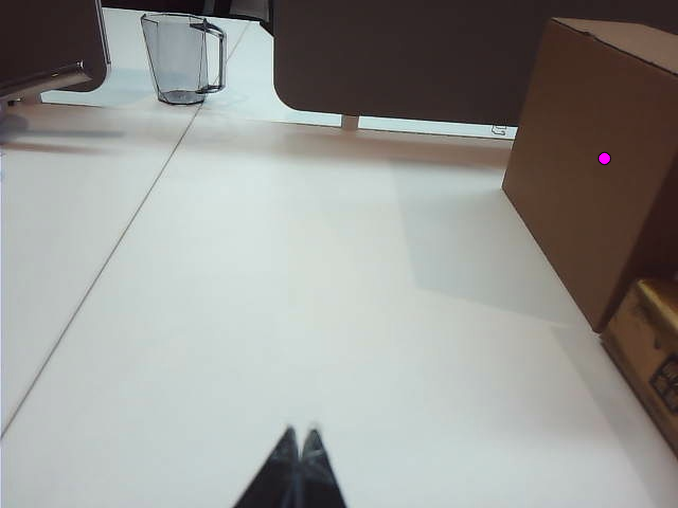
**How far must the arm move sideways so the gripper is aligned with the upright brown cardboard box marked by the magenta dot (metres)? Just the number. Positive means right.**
0.188

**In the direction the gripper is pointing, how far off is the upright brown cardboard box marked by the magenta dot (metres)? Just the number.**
0.271

